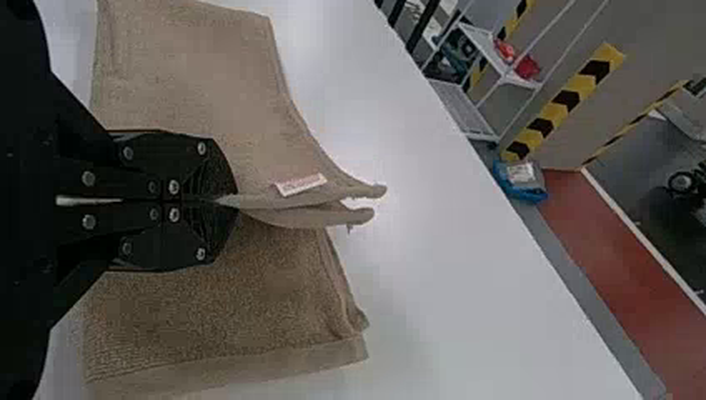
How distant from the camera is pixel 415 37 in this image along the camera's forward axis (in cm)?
232.0

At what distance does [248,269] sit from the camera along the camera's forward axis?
252 millimetres

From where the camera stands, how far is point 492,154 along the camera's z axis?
2301 millimetres

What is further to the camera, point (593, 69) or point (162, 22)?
point (593, 69)

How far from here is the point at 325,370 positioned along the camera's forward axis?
237mm

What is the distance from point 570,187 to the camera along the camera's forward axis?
8.291 feet

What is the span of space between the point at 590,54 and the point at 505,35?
1.965ft

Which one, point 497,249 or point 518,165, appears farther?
point 518,165

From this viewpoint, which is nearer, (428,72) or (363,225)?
(363,225)

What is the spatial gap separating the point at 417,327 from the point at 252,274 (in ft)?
0.446

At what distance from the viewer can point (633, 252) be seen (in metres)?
2.304

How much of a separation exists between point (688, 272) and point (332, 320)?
10.343 ft

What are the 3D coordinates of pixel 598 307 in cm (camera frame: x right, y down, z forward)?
(120.6, 54.7, 179.8)

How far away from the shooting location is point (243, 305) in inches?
9.29

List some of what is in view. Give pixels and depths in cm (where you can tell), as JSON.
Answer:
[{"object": "towel", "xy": [192, 75], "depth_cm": 35.4}, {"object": "small white label", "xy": [300, 185]}]

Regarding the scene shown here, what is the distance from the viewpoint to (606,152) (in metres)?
3.342

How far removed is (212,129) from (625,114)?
2668 mm

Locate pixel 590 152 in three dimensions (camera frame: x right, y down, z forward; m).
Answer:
(1.613, -0.320, 2.496)
